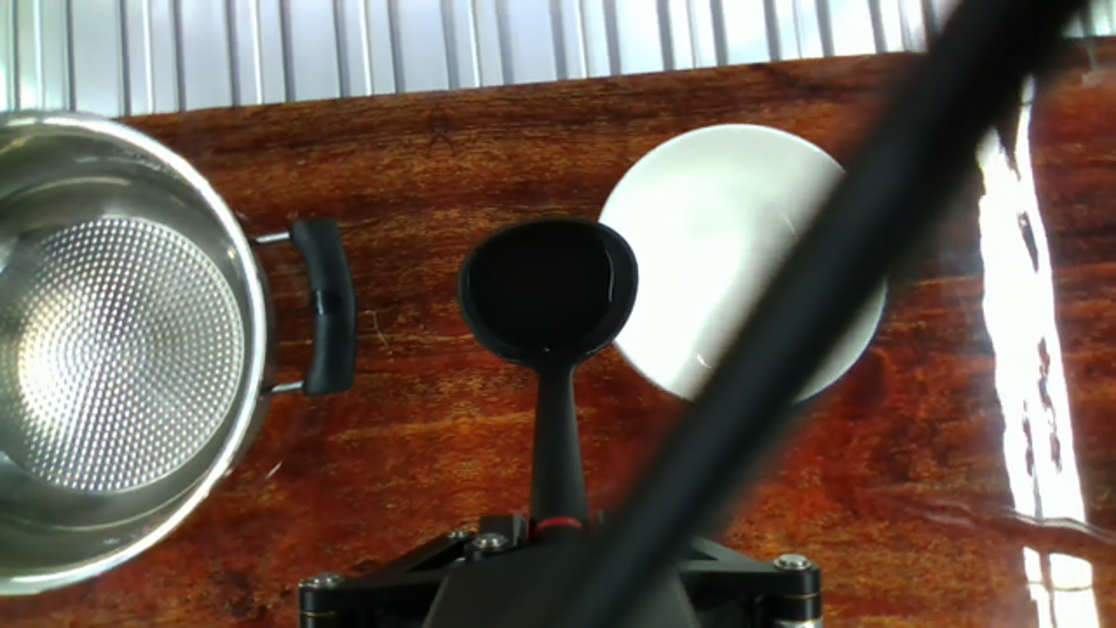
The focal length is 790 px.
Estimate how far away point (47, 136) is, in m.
0.495
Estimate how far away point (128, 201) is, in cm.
54.6
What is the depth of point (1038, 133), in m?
0.593
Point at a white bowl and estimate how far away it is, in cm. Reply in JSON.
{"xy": [710, 206], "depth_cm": 56.6}
